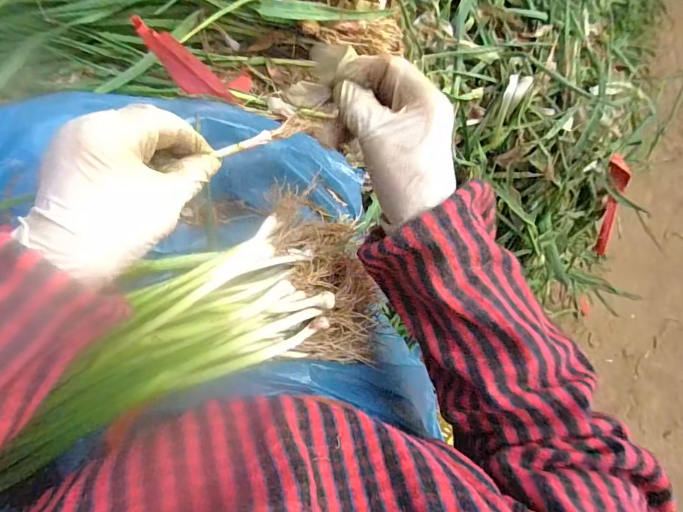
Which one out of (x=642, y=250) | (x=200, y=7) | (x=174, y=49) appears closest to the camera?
(x=174, y=49)

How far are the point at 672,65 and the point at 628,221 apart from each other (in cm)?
37.0

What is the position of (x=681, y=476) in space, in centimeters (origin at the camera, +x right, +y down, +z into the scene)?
(82.9, 54.1, 110.2)

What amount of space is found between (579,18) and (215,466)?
0.699m

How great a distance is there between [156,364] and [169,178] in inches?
6.21

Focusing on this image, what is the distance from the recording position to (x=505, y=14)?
564 mm

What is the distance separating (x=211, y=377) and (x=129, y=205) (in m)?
0.170

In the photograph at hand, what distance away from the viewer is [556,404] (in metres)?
0.292

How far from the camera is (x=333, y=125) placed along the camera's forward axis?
0.939 feet

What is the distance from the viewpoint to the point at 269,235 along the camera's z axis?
34.5 centimetres

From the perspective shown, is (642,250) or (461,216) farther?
(642,250)

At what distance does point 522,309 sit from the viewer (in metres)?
0.302

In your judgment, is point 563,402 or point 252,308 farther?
point 252,308

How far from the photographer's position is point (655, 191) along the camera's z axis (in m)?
0.968

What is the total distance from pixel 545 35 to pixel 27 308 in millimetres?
645

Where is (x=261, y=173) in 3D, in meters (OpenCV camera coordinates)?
(-0.070, -0.071, 0.368)

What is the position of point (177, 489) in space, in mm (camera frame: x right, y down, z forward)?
(-80, 114, 206)

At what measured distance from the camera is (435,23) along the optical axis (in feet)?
1.794

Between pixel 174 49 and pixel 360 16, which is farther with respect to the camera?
pixel 360 16

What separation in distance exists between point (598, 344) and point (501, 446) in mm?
840

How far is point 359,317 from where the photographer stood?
36.0 centimetres

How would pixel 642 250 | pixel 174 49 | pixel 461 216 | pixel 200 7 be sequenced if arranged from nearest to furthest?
pixel 461 216 → pixel 174 49 → pixel 200 7 → pixel 642 250

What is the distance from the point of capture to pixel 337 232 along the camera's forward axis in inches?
15.20
